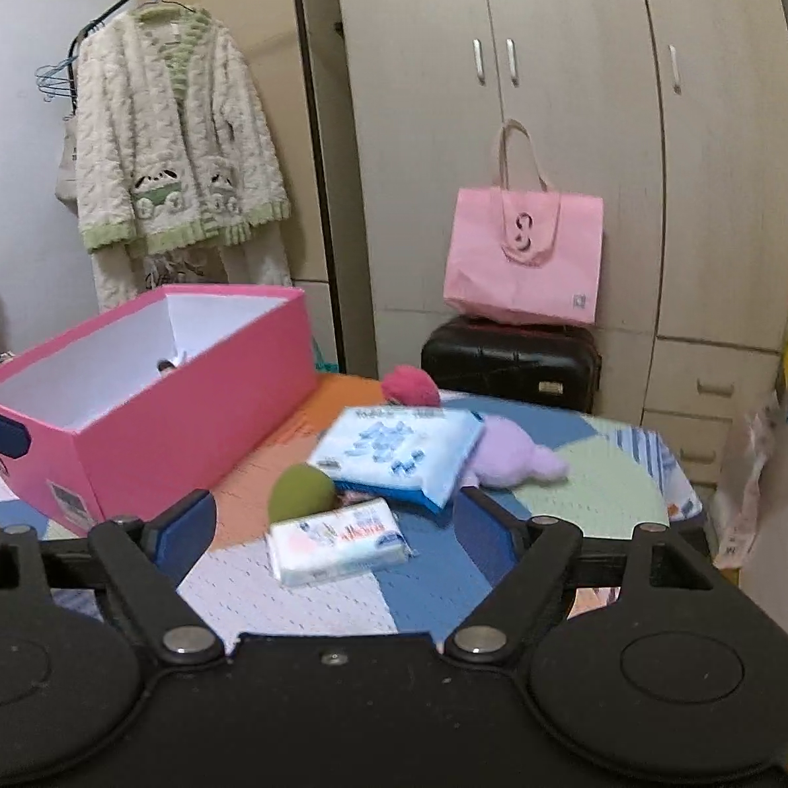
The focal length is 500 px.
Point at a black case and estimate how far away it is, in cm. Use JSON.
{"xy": [548, 365], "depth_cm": 86.0}
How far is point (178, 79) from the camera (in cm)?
99.7
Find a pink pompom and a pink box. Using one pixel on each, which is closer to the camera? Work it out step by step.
Pink pompom: pixel (408, 386), depth: about 39.4 cm
Pink box: pixel (126, 437), depth: about 29.9 cm
Depths: 29.9 < 39.4
Closer: pink box
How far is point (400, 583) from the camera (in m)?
0.28
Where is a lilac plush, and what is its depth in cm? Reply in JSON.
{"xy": [504, 458], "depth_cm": 32.9}
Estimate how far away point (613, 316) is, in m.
0.96
